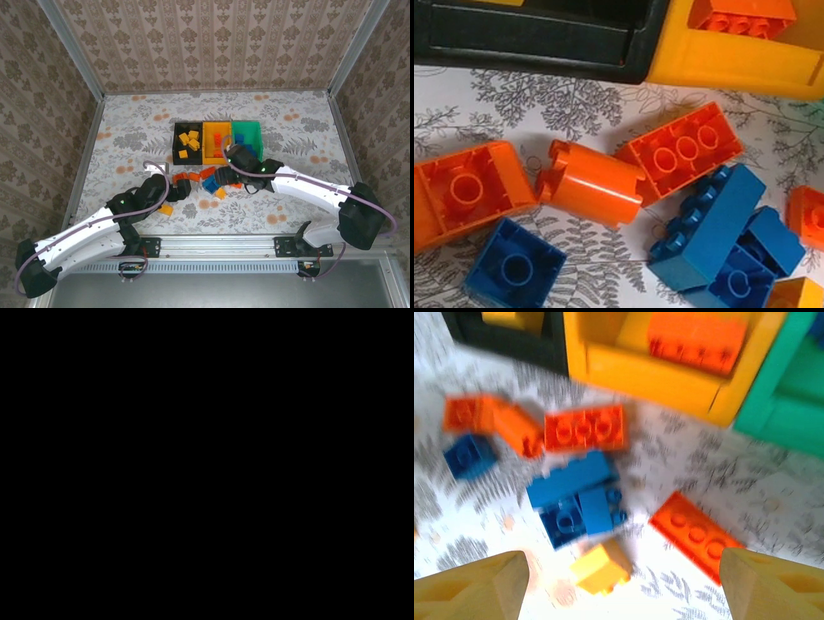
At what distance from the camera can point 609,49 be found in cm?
23.2

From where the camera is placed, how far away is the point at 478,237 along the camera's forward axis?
0.21m

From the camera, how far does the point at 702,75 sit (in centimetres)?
25.8

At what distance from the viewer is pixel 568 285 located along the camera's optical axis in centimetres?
22.0

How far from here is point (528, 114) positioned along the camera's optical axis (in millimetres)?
243

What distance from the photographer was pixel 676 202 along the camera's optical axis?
0.26 m

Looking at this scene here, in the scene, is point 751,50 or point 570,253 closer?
point 570,253

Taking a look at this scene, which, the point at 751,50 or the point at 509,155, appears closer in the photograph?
the point at 509,155

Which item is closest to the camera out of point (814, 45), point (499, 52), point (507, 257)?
point (507, 257)

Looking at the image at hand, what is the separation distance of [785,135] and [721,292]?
0.13 m

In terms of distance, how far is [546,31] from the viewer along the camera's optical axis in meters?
0.22

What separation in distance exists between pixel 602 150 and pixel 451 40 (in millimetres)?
94

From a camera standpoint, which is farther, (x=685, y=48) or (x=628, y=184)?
(x=685, y=48)

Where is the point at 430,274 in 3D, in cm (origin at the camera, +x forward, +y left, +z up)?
(19.4, 7.9, -5.1)

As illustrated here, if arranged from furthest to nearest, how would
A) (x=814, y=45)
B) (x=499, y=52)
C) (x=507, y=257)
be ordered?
(x=814, y=45), (x=499, y=52), (x=507, y=257)

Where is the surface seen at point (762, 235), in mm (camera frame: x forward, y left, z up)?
(240, -68, -40)

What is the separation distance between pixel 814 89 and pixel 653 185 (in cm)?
12.5

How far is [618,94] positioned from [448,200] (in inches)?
4.68

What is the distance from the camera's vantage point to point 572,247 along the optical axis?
0.23 meters

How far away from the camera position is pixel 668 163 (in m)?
0.25

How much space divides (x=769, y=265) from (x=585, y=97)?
12.7cm

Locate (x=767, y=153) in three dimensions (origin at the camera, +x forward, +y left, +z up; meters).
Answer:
(0.307, -0.089, 0.000)
